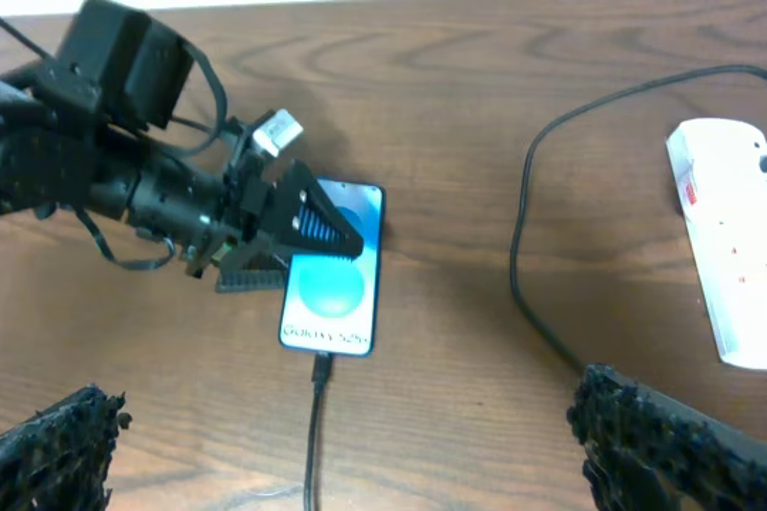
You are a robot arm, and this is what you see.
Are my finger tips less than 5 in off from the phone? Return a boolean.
false
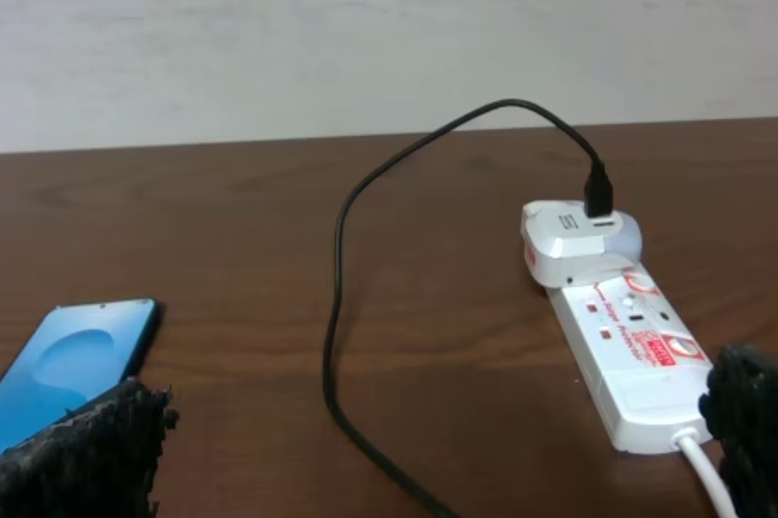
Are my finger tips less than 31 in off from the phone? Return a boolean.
true
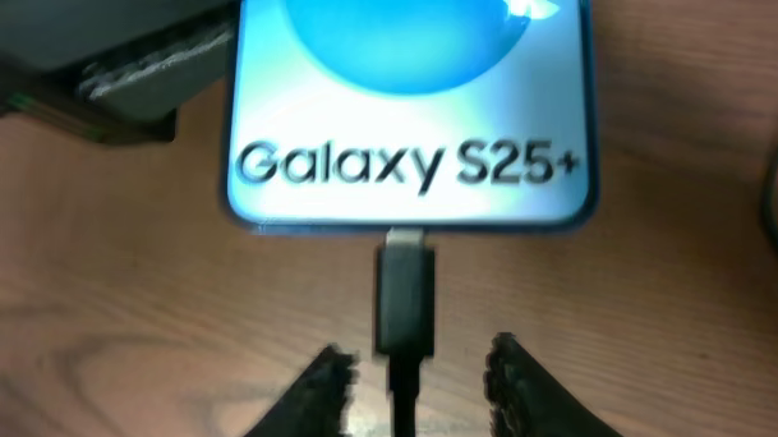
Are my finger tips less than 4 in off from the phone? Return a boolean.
true
